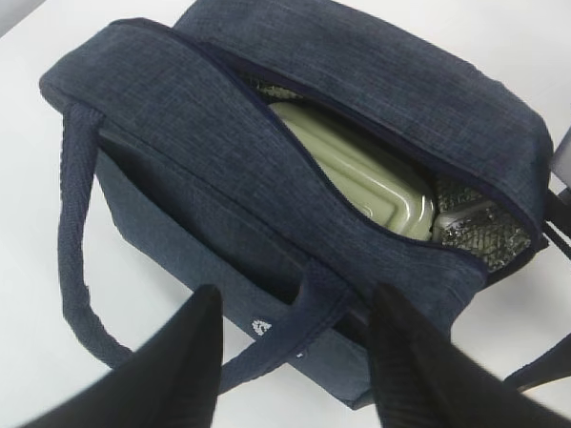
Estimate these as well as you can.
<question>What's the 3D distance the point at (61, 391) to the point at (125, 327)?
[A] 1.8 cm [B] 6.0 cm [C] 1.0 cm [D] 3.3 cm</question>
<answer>[B]</answer>
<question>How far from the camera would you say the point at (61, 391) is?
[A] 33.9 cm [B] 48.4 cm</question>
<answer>[A]</answer>
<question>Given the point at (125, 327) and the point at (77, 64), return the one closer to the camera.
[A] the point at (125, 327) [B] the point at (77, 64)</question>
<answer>[B]</answer>
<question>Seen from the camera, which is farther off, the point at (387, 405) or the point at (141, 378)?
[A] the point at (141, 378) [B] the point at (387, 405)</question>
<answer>[B]</answer>
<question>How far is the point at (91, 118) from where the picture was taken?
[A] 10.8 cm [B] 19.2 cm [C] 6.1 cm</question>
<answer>[B]</answer>
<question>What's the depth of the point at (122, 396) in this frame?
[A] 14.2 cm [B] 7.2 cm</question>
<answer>[B]</answer>
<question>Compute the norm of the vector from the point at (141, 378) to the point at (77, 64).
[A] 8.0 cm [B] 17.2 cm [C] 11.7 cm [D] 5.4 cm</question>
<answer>[B]</answer>
